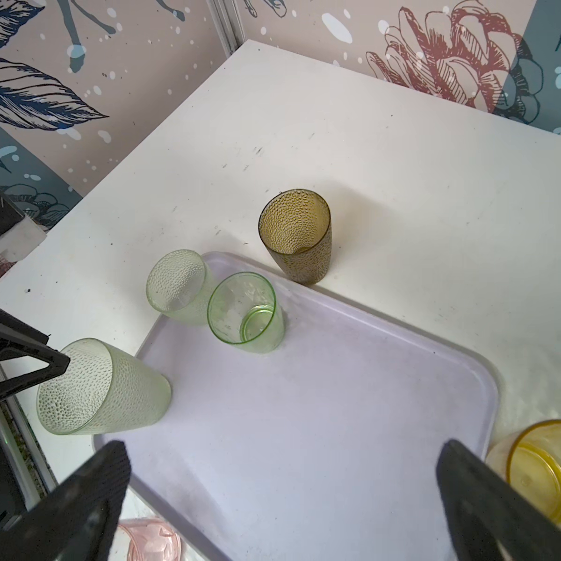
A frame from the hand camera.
how much further forward from the jaw tips to the dark brown dimpled translucent tumbler
30 centimetres
left or right to line up w/ the dark brown dimpled translucent tumbler?
right
on the wrist cam picture how far up or down is the tray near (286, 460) from where the fingers aim
down 22 centimetres
Give the along-axis distance from the fingertip plane to the tray.
15 centimetres
